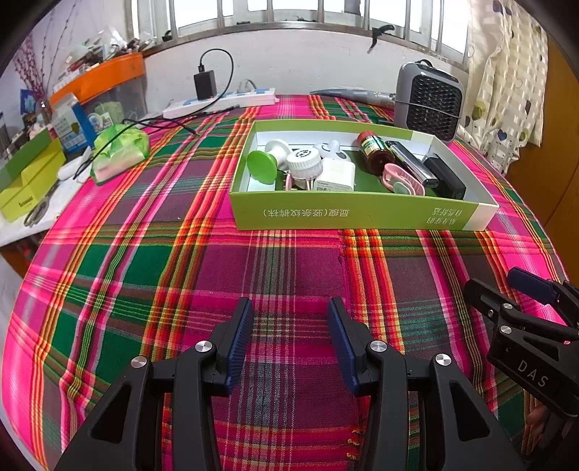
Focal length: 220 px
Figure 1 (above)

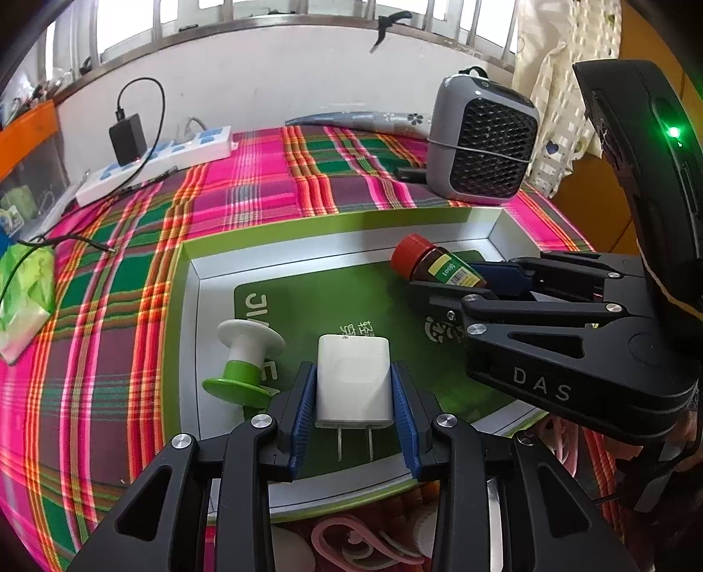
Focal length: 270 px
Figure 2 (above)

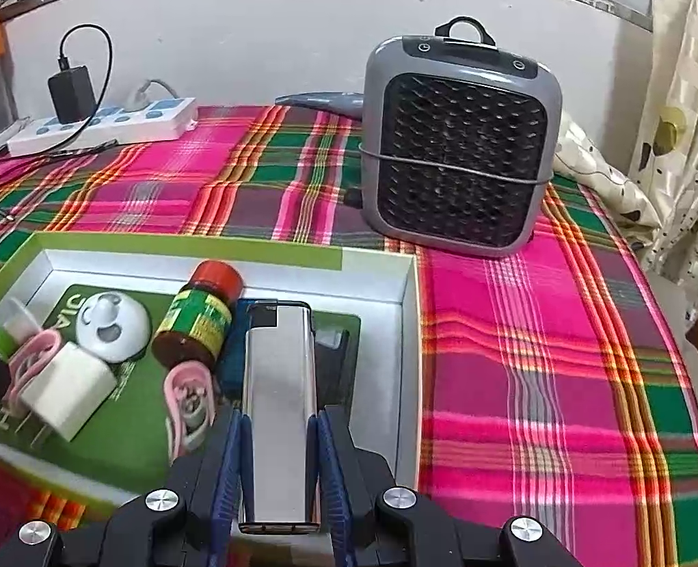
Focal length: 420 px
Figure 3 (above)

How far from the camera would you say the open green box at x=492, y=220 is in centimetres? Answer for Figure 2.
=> ~19.8 centimetres
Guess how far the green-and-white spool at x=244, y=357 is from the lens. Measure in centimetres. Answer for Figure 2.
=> ~10.8 centimetres
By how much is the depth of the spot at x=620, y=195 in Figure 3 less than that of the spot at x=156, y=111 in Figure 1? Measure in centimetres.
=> 13.5 centimetres
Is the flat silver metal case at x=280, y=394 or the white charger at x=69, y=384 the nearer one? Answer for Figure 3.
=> the flat silver metal case
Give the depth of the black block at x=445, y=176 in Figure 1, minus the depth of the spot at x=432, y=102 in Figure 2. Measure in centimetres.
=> -32.6 centimetres
